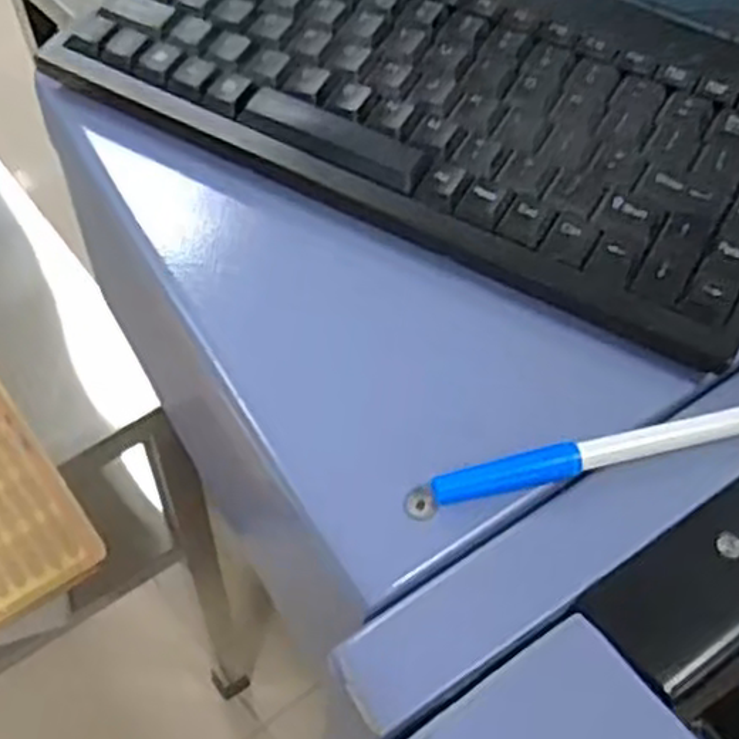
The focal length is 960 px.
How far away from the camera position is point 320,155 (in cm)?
37.0

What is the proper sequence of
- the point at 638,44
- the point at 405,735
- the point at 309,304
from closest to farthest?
the point at 405,735, the point at 309,304, the point at 638,44

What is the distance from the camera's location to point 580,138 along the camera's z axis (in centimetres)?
36.9

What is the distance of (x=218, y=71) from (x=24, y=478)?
33.0 cm

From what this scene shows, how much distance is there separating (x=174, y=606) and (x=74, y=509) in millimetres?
631

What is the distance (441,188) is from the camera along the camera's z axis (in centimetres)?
35.7

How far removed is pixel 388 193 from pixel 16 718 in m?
1.009

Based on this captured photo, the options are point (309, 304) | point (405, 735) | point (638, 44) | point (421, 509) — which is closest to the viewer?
point (405, 735)

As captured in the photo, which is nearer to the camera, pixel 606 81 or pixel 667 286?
pixel 667 286

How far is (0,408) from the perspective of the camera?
2.103ft

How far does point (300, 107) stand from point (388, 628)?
206 millimetres

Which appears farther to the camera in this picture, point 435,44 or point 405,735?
point 435,44

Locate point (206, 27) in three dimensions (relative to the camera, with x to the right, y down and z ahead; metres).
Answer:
(-0.067, -0.139, 0.401)

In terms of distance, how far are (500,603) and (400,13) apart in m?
0.246

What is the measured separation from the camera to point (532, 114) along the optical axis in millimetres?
376

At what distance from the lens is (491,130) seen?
37.2cm

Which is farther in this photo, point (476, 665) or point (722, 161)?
point (722, 161)

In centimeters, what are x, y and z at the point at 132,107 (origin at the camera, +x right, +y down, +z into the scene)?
(-9.4, -10.4, 38.8)

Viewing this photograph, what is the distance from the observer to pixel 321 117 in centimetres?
37.8

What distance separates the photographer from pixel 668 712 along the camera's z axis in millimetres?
267

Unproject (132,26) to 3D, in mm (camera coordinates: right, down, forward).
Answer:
(-97, -140, 401)

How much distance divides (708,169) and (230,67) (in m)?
0.186

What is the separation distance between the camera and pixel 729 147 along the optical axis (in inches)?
14.36
